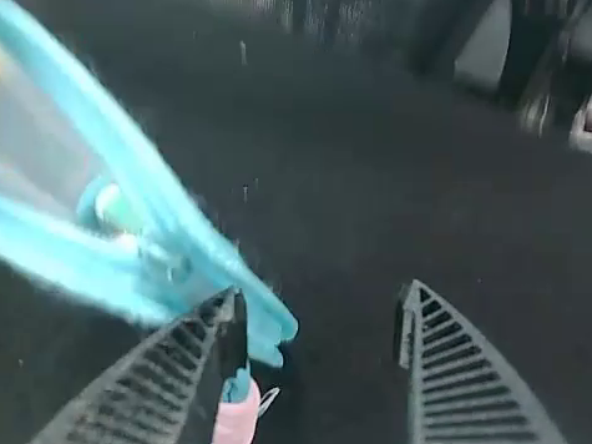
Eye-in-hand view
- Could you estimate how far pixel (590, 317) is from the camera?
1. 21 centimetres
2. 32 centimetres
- 2
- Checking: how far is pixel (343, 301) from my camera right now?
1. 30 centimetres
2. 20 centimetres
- 1
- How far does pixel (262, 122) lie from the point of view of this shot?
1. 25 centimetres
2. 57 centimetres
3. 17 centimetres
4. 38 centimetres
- 4
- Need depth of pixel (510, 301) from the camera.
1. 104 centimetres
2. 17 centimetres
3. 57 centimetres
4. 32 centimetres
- 4
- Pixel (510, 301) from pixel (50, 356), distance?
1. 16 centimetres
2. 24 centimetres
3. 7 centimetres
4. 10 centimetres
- 2
